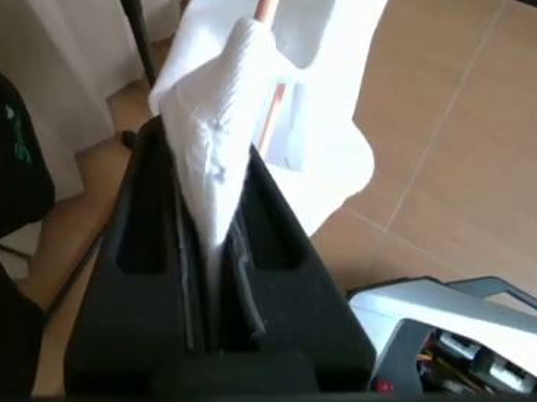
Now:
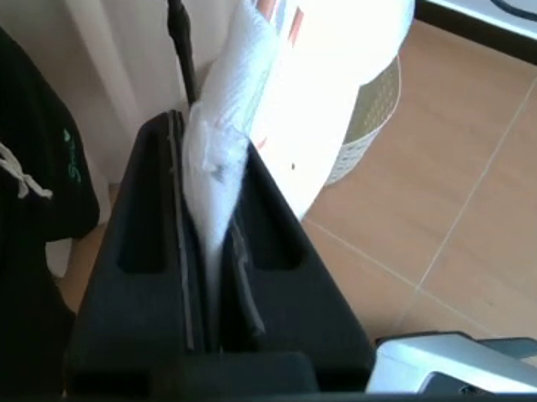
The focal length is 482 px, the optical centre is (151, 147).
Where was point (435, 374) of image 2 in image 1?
[405, 321]
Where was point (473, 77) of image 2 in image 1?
[437, 10]
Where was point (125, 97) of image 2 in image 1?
[75, 57]
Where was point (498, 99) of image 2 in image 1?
[462, 32]
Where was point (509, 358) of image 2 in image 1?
[475, 298]
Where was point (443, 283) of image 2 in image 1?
[410, 225]
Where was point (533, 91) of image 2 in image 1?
[496, 22]
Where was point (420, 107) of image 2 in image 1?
[384, 45]
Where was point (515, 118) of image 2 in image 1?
[479, 51]
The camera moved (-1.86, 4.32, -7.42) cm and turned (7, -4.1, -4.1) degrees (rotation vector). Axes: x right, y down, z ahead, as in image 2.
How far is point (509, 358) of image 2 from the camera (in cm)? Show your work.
In image 1: (475, 298)
Lens distortion: too large to triangulate
Depth by eye ≈ 90.1 cm
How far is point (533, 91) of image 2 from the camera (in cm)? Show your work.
In image 1: (496, 22)
Lens distortion: too large to triangulate
Depth by eye ≈ 136.7 cm
